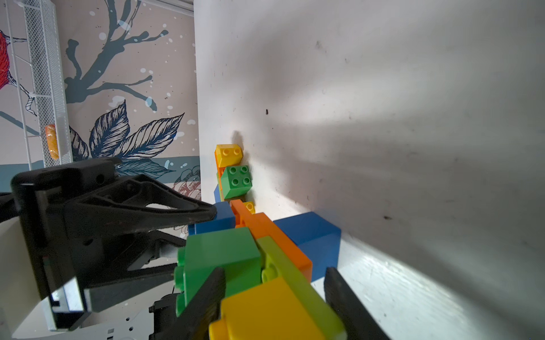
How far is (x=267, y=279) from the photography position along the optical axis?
0.091 m

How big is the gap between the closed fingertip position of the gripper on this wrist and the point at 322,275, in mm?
51

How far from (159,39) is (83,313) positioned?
2.333 feet

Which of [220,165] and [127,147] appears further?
[127,147]

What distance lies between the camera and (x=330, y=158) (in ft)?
0.440

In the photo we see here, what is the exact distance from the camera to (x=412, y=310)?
9.7cm

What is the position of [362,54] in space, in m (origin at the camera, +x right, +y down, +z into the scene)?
(0.051, -0.061, 0.109)

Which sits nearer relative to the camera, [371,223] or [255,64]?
[371,223]

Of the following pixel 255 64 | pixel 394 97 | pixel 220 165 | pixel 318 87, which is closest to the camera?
pixel 394 97

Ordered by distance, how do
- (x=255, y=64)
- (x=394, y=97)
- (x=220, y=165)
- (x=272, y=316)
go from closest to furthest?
1. (x=272, y=316)
2. (x=394, y=97)
3. (x=255, y=64)
4. (x=220, y=165)

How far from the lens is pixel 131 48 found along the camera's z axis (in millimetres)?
568

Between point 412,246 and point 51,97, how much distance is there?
0.745 meters

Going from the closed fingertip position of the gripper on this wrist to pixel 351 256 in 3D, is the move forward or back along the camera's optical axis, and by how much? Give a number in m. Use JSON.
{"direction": "forward", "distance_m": 0.030}

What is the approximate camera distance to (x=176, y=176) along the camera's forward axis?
67.0 centimetres

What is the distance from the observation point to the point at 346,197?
12.6 centimetres

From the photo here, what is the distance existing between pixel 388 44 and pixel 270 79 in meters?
0.120

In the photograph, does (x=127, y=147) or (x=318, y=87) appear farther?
(x=127, y=147)

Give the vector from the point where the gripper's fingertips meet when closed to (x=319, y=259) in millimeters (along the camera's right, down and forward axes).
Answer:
(30, 5, 30)

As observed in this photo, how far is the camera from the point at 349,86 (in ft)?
0.386

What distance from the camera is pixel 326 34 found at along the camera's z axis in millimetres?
131

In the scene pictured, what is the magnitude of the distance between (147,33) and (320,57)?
2.247 feet

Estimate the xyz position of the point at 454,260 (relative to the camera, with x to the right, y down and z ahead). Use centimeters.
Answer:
(7.7, 3.7, 8.1)

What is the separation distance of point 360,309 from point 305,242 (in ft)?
0.168

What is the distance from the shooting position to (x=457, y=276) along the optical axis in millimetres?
81

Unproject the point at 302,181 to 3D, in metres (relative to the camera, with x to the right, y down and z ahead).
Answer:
(0.025, 0.010, 0.163)

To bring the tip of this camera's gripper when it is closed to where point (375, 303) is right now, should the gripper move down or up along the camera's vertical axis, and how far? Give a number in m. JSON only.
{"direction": "down", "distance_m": 0.024}
